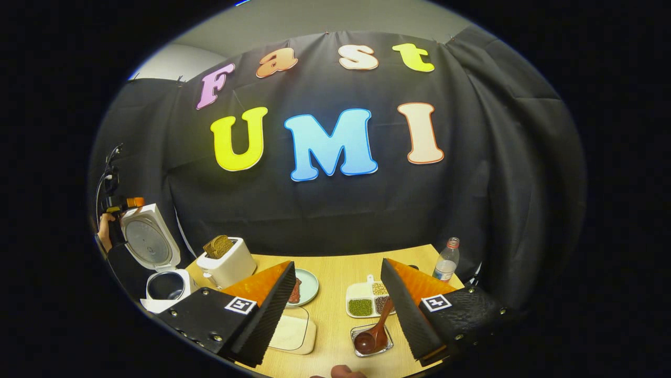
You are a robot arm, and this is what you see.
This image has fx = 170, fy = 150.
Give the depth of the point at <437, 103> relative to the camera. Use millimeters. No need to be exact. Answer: 568
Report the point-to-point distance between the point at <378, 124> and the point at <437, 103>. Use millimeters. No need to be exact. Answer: 348
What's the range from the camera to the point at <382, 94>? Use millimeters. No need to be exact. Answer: 583
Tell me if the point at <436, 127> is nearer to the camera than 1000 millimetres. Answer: yes
